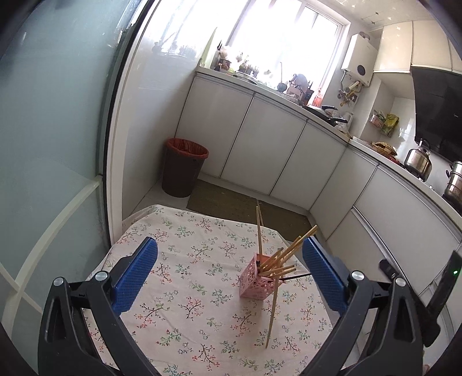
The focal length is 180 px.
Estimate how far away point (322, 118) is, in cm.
117.7
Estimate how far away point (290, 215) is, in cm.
141.0
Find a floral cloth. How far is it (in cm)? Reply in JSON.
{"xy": [188, 318], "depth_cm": 29.2}
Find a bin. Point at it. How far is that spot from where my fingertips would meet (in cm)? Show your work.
Where the fingertips would meet: pixel (231, 236), depth: about 13.1 cm
Bin: pixel (185, 157), depth: about 92.0 cm
Ahead = object depth - fingertip depth = 92.0 - 13.1 = 78.9 cm
Right of the fingertips: about -24.7 cm
Down from the fingertips: about -20.7 cm
Straight-line distance = sqrt(ahead^2 + right^2 + down^2) = sqrt(78.9^2 + (-24.7)^2 + (-20.7)^2) = 85.2 cm
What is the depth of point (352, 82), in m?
1.289
